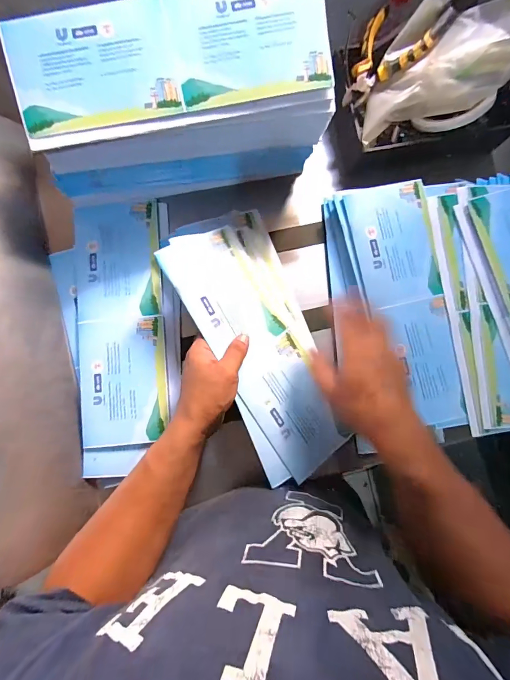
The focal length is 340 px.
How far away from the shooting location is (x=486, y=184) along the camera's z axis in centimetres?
44.4

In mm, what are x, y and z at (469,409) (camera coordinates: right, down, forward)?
(265, 85, 418)

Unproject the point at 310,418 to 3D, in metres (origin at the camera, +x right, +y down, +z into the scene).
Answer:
(0.068, 0.095, 0.413)

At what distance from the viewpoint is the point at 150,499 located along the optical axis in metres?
0.330

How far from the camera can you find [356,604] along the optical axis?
0.228 meters

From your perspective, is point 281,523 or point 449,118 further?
point 449,118

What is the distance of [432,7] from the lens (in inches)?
15.97

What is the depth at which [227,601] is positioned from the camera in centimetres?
22.4

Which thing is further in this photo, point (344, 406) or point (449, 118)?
point (449, 118)

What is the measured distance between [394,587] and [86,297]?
431mm

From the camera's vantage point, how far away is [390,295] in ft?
1.409

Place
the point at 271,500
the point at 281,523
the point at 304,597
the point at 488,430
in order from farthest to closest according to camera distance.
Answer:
1. the point at 488,430
2. the point at 271,500
3. the point at 281,523
4. the point at 304,597

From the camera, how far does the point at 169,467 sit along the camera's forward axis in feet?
1.111

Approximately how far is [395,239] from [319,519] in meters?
0.342

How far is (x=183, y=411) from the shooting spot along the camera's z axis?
0.350 meters

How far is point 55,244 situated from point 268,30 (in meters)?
0.343

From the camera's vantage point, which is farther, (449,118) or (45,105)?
(449,118)

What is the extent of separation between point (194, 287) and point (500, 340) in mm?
378

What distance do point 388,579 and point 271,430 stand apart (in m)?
0.175

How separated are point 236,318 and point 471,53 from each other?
41.1 cm

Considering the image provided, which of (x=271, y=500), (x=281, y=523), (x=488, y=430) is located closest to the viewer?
(x=281, y=523)

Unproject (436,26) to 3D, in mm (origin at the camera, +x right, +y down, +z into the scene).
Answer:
(220, -378, 409)

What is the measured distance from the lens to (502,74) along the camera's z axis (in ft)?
1.324
